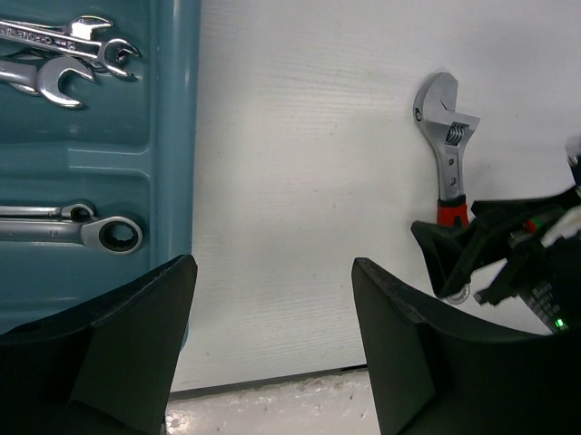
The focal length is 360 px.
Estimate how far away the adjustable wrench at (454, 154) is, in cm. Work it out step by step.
True size: about 13.9 cm
Edges: (436, 74), (467, 211)
Apparent size = sqrt((467 - 436)^2 + (211 - 74)^2) = 140 px
Distance from the camera = focal length * true size / apparent size = 360 * 13.9 / 140 = 35.7 cm
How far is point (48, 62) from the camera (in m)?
0.231
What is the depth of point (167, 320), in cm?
11.6
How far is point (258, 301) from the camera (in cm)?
34.7
